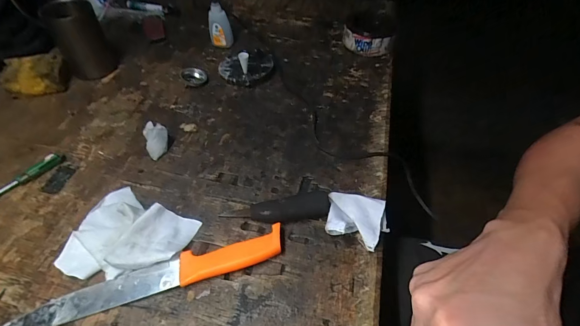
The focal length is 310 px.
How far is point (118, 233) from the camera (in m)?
0.342
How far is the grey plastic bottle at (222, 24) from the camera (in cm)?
59.9
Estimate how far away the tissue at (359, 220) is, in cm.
37.1
